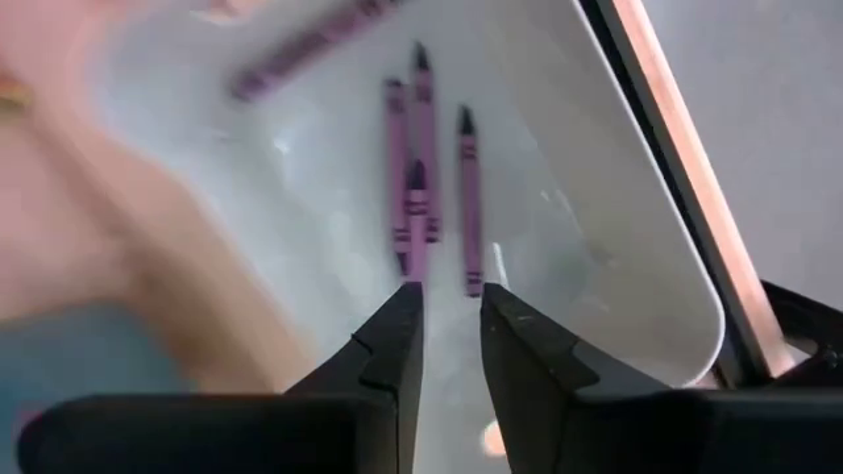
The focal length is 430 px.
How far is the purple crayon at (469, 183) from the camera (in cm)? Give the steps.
True size ~ 9.3 cm
Endpoints: (466, 108), (475, 296)
Size in the image = sqrt((475 - 466)**2 + (296 - 108)**2) = 188 px
Depth = focal length * true size / size in the image = 430 * 9.3 / 188 = 21.3 cm
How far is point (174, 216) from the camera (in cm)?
21.0
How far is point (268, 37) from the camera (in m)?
0.196
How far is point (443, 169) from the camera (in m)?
0.207
